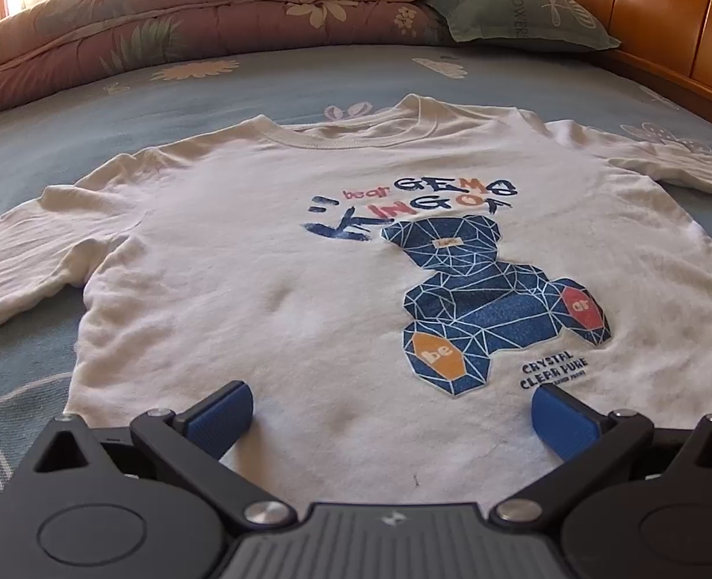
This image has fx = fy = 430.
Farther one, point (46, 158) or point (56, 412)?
Point (46, 158).
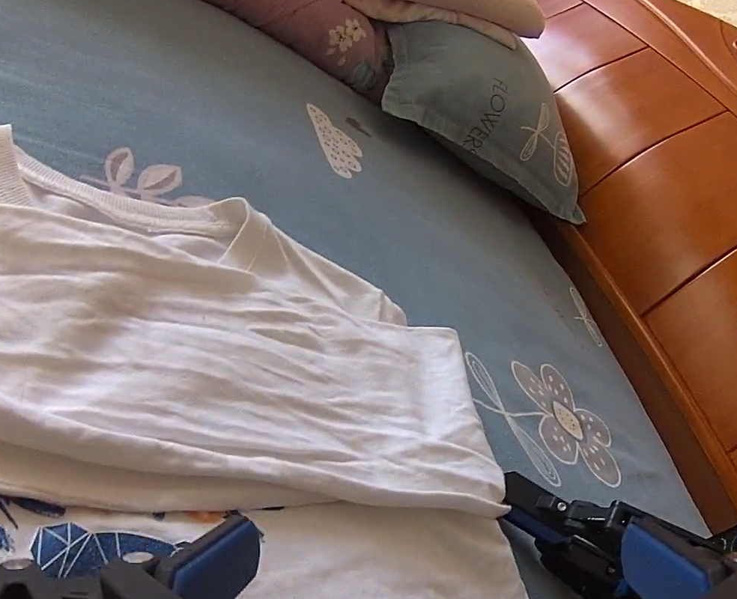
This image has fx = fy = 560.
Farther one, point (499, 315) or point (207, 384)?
Point (499, 315).
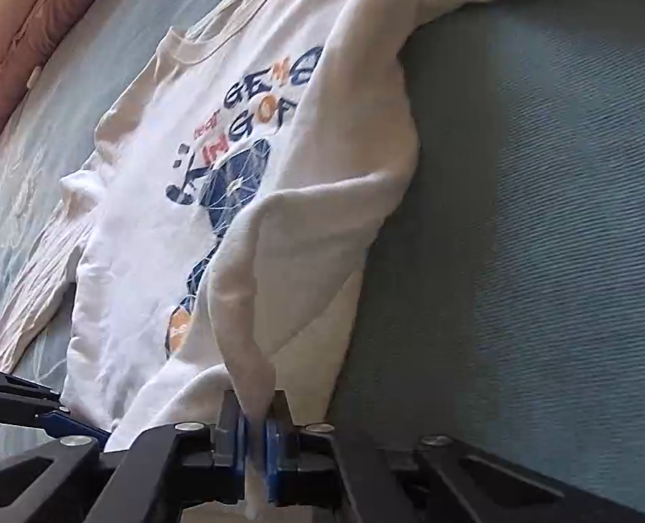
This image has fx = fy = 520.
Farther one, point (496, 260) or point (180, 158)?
Point (180, 158).
